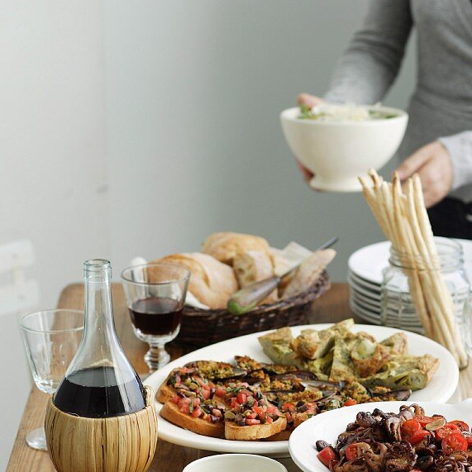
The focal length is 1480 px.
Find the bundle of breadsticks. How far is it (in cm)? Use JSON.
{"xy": [416, 255], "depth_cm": 218.4}
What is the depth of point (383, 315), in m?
2.28
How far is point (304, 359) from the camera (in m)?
2.10
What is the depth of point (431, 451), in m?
1.65
